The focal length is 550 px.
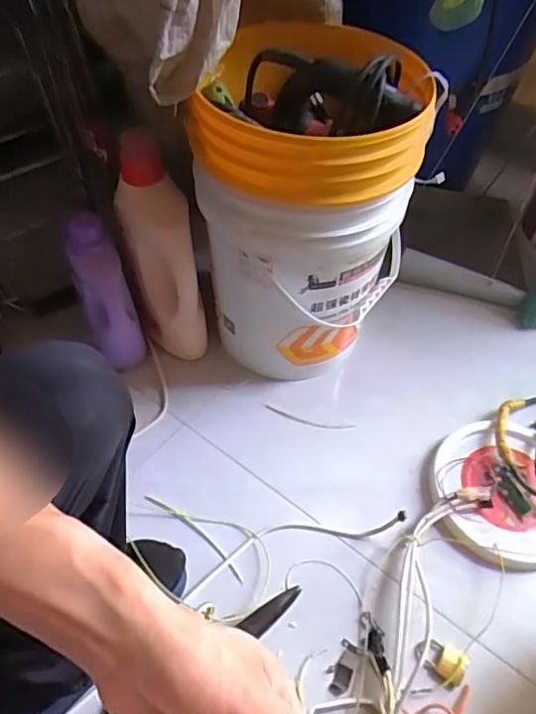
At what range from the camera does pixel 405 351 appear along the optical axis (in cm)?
98.3

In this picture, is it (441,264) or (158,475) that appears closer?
(158,475)

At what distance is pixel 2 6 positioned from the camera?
2.544 ft

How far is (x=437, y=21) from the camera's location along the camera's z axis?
0.792 metres

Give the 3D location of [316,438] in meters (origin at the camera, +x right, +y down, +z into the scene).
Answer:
(0.079, 0.134, 0.907)

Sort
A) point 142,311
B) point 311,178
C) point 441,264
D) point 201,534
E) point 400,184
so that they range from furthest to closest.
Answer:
point 441,264, point 142,311, point 201,534, point 400,184, point 311,178

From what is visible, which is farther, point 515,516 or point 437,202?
point 437,202

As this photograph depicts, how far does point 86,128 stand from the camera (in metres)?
0.863

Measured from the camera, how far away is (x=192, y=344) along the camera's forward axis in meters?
0.959

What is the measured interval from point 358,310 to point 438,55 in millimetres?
401

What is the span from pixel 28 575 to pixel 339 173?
504 millimetres

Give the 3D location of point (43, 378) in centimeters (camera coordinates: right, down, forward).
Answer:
(-15.3, 1.4, 37.6)

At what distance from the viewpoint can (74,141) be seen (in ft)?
2.922

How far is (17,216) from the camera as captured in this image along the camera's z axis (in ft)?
3.017

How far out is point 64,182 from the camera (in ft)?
3.124

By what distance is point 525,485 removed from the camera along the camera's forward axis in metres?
0.815

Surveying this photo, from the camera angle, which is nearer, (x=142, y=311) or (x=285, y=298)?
(x=285, y=298)

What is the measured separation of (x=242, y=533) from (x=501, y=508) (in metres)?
0.379

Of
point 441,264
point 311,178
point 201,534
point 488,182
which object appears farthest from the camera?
point 488,182

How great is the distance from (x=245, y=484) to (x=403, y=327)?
410 mm

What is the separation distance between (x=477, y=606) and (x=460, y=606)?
0.077 feet

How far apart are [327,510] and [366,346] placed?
312mm

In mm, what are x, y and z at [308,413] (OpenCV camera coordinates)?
(67, 94, 928)
